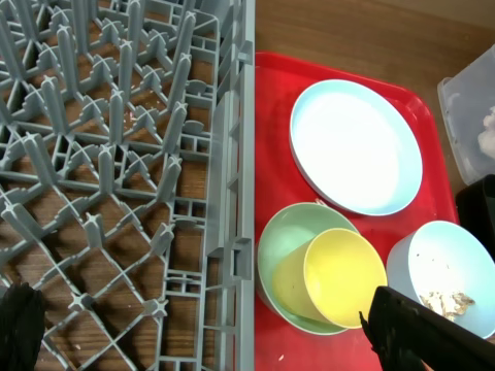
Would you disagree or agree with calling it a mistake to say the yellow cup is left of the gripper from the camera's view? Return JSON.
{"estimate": "agree"}
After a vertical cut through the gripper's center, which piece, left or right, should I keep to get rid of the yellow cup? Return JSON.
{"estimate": "left"}
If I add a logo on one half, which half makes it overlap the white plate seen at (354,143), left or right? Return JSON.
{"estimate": "right"}
